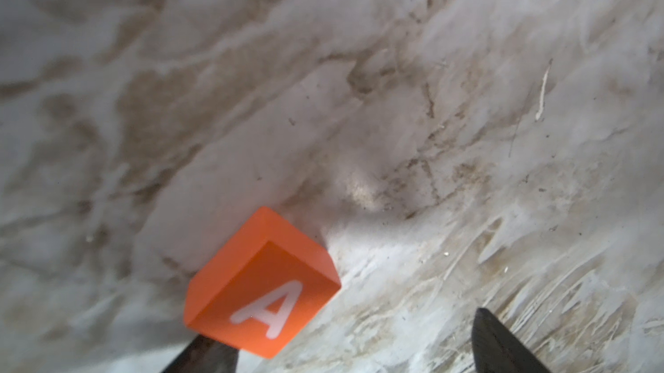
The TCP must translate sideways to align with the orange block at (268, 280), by 22 millimeters to the left.
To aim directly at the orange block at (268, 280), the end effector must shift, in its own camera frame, up.
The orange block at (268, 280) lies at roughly 76 millimeters from the camera.
